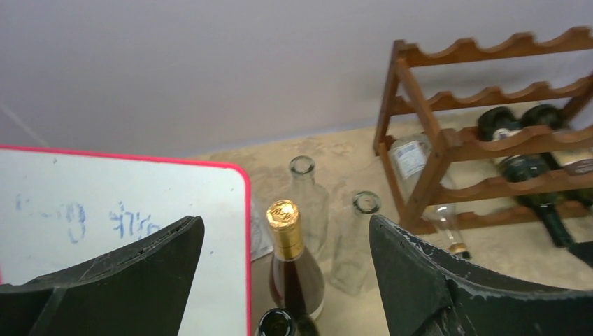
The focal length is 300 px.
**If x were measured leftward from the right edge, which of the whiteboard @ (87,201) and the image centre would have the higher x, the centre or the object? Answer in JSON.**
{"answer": "the object"}

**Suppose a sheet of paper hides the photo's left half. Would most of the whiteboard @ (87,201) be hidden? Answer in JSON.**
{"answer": "yes"}

